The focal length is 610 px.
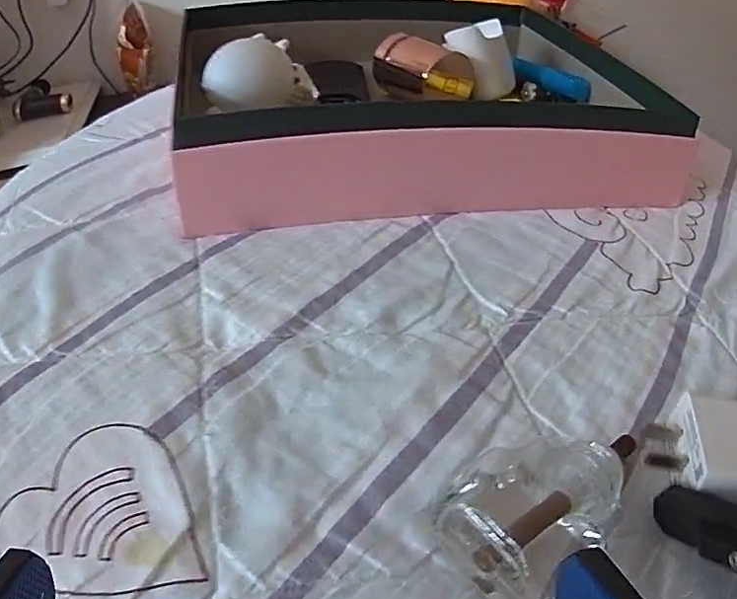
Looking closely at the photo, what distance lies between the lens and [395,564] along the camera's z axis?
0.153 metres

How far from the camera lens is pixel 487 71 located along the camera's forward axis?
385 millimetres

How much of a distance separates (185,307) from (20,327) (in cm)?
7.0

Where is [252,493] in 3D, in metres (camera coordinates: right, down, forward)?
(-0.034, 0.056, 0.168)

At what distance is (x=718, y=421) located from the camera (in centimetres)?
17.4

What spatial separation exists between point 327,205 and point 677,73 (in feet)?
5.701

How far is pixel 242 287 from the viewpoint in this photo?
243mm

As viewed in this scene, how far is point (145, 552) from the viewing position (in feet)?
0.492

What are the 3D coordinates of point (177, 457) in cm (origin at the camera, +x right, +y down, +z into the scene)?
(-5.9, 4.8, 17.6)

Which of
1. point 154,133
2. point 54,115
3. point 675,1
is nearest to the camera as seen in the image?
point 154,133

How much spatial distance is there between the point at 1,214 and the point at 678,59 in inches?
71.63

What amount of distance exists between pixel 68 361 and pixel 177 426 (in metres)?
0.056

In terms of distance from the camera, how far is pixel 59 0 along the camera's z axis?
109.6 centimetres

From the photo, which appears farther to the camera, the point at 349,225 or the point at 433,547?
the point at 349,225

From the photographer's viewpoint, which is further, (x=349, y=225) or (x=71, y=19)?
(x=71, y=19)

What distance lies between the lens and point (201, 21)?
41.9 cm

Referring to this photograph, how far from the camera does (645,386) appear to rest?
0.704ft

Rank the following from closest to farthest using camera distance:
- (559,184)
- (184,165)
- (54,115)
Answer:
(184,165) < (559,184) < (54,115)

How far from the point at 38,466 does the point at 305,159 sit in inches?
6.68

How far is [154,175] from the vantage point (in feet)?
1.042

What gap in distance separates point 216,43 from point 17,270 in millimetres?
265

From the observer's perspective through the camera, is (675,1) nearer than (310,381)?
No

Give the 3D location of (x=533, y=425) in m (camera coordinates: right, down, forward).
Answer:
(0.056, 0.041, 0.197)
